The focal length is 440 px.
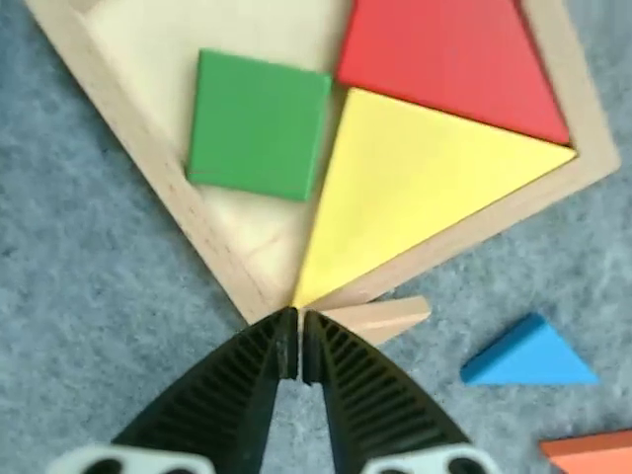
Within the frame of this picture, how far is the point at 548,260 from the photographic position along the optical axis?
0.15 m

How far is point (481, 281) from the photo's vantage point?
0.485 feet

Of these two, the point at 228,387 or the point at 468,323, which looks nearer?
the point at 228,387

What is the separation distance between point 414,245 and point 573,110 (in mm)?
58

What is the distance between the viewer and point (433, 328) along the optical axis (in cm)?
15.2

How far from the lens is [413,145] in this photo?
0.407 feet

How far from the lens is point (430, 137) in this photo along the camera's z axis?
12.4 centimetres

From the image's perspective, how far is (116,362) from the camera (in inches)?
5.94

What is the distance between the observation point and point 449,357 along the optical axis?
15.6cm

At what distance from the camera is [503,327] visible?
0.15 metres

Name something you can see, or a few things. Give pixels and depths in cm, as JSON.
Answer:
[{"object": "blue triangle", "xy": [529, 354], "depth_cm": 14.6}, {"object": "red triangle", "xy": [449, 63], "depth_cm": 11.9}, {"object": "yellow triangle", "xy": [414, 183], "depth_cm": 12.7}]

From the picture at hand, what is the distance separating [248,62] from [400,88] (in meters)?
0.04

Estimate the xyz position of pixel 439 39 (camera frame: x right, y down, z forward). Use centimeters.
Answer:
(2.9, -5.2, 11.7)

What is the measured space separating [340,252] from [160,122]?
0.06 m

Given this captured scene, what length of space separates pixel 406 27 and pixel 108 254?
0.11 metres

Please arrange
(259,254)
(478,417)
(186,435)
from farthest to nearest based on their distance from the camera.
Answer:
(478,417) > (259,254) > (186,435)

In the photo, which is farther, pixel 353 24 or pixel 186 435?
pixel 353 24

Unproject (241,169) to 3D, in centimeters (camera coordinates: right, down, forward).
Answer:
(-2.4, -1.9, 12.2)
